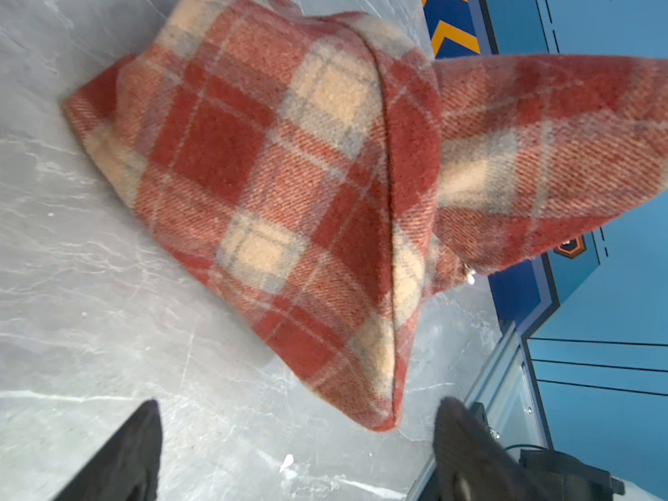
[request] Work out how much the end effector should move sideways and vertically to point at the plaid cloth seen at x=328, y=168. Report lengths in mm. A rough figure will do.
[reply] It needs 15 mm right and 19 mm up.
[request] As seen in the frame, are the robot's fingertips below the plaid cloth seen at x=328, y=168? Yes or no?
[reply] Yes.
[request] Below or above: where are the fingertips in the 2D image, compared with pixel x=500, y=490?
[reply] In the 2D image, the fingertips are above pixel x=500, y=490.
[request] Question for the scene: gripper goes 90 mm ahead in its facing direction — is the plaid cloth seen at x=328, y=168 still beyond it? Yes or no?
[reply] yes
